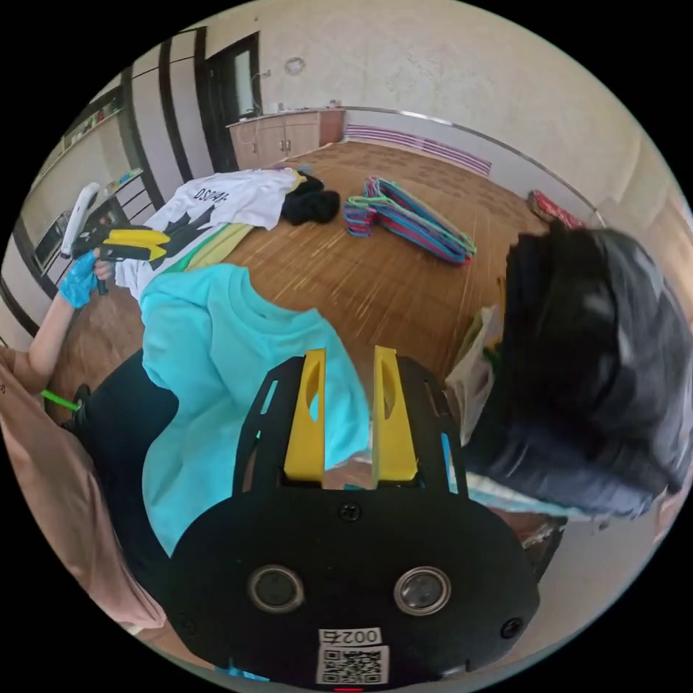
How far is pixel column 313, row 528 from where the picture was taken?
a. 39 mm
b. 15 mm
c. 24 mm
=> a.
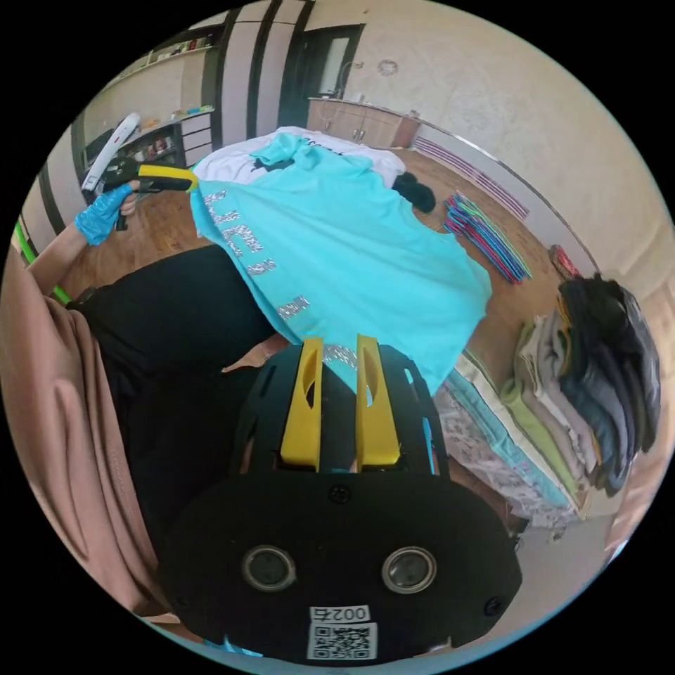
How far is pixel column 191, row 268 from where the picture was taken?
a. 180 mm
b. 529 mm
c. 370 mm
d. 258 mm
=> d.
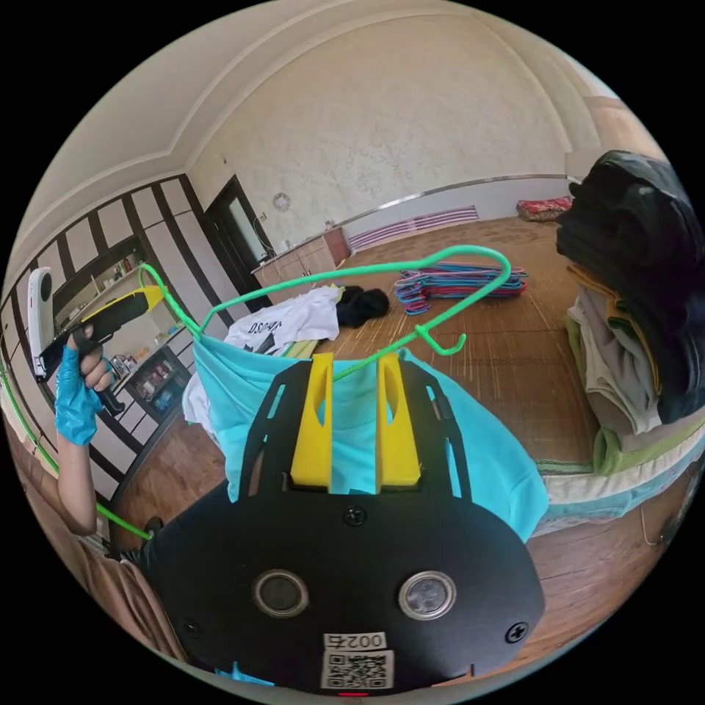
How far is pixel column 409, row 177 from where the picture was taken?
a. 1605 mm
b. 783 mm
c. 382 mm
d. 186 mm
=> a.
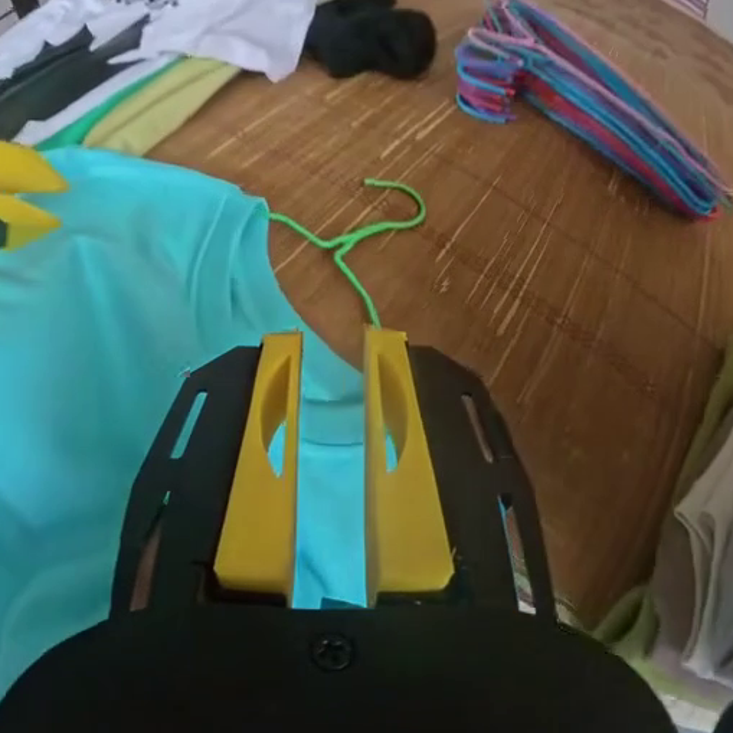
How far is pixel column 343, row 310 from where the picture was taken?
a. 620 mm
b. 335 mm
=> b.
